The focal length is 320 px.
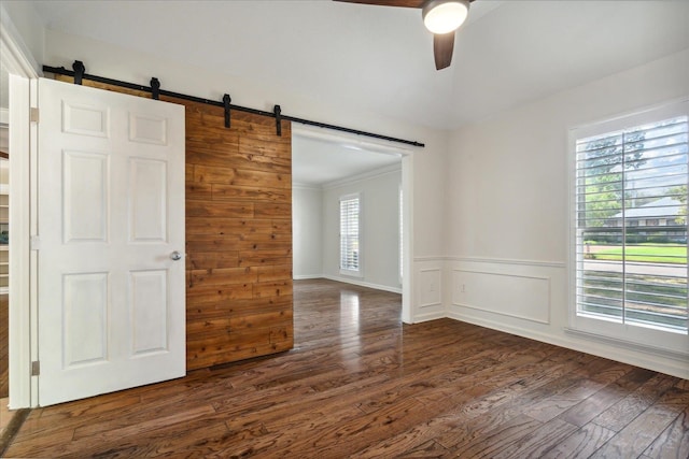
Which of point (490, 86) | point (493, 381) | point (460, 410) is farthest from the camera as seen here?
point (490, 86)

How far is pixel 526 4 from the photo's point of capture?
2604mm

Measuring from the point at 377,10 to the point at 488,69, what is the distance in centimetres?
139

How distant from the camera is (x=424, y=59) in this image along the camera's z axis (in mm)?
3213

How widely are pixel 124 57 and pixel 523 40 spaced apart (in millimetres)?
3344

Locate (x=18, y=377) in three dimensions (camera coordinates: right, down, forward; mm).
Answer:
(-2074, 946, 2061)

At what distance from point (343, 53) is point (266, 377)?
292 cm

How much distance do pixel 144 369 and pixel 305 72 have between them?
2.87 metres

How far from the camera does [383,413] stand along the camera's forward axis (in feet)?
6.69

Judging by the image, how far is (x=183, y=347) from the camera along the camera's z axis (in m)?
2.55

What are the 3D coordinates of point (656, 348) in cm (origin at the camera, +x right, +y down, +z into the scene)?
(255, 98, 265)

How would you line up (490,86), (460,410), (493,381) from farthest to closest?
(490,86), (493,381), (460,410)

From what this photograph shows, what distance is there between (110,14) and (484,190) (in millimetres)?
3995

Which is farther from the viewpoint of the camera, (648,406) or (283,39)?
(283,39)

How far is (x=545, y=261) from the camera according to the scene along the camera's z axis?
343 centimetres

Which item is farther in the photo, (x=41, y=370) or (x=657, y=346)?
(x=657, y=346)

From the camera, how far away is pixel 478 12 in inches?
109

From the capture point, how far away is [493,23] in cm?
284

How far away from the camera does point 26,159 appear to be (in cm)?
207

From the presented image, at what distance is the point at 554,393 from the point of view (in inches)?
90.3

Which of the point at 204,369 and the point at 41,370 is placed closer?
the point at 41,370

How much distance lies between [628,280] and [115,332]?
4.10 metres

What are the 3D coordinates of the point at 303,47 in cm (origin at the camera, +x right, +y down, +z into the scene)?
(-37, -163, 289)
